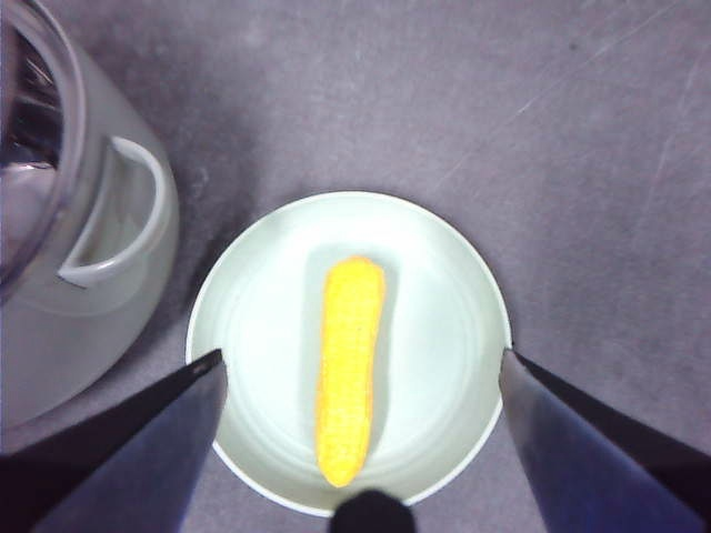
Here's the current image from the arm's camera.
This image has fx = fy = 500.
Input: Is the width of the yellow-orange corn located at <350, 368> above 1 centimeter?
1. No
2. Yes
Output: 2. Yes
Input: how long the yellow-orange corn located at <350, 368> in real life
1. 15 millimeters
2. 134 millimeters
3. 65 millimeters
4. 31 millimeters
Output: 2. 134 millimeters
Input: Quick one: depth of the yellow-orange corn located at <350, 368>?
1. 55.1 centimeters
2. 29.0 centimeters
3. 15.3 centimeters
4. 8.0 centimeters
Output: 2. 29.0 centimeters
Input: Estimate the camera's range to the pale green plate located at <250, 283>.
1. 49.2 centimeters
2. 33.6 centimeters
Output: 2. 33.6 centimeters
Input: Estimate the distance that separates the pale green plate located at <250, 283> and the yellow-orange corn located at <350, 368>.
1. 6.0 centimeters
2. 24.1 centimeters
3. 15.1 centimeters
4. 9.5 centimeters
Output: 4. 9.5 centimeters
